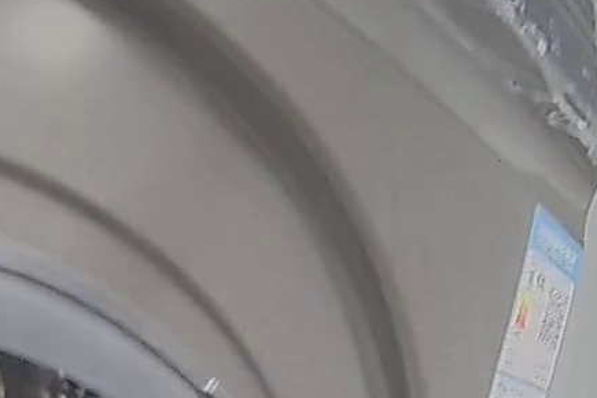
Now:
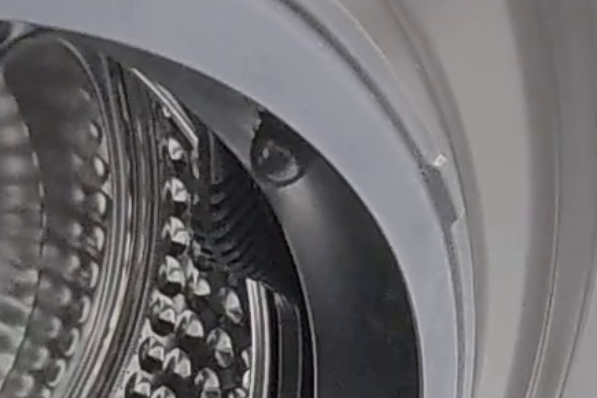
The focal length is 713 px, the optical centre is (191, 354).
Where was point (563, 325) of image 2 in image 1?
out of view
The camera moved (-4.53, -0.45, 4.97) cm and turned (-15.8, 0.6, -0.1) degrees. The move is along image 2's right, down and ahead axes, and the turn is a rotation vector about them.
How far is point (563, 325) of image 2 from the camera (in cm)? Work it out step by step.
Match in image 1: out of view, so can't triangulate
Depth by eye ≈ 23.5 cm
